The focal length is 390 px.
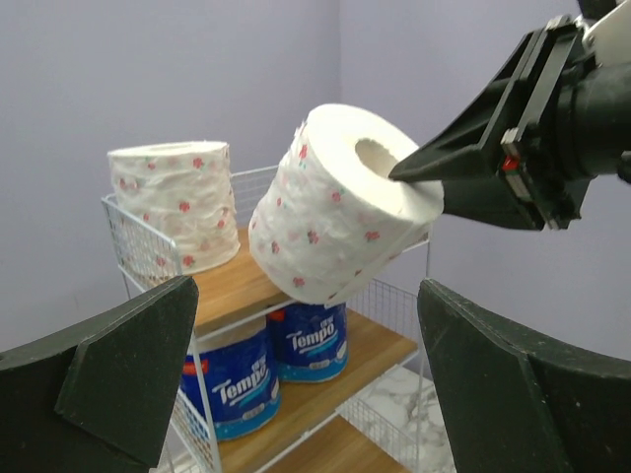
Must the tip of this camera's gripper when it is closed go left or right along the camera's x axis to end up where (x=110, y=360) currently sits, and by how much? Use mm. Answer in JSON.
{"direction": "left", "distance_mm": 38}

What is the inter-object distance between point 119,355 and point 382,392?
77.0cm

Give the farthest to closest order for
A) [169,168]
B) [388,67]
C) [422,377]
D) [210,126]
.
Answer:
1. [422,377]
2. [388,67]
3. [210,126]
4. [169,168]

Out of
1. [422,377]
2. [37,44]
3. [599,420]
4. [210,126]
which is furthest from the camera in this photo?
[422,377]

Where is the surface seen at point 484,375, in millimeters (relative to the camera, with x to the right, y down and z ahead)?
(42, 34, 97)

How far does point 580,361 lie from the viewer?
0.249 ft

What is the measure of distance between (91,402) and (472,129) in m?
0.231

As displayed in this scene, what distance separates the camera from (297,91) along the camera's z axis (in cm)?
70.9

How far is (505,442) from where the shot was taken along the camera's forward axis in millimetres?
88

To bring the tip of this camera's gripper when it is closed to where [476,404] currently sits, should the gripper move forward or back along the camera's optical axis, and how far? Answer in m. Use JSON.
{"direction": "back", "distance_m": 0.048}

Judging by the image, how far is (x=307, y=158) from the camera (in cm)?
23.7

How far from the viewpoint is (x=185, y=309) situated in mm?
138

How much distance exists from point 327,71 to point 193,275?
0.544m

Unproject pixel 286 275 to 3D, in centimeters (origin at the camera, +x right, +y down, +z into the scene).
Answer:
(-2.3, 2.5, 28.5)

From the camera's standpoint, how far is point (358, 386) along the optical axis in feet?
1.469

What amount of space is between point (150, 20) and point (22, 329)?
0.434m

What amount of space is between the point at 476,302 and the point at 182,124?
585 millimetres

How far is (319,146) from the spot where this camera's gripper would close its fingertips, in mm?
115

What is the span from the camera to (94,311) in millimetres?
531

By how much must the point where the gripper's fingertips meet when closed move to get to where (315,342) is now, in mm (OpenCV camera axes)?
(4, 94, 282)

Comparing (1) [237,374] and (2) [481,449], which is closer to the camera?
(2) [481,449]

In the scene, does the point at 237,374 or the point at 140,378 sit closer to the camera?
the point at 140,378

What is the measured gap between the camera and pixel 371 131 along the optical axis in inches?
10.89

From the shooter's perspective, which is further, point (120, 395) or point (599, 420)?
point (120, 395)

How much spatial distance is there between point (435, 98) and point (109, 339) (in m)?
0.675

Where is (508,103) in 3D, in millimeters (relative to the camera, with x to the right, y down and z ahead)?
(106, -77, 213)

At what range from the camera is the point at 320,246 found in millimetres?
256
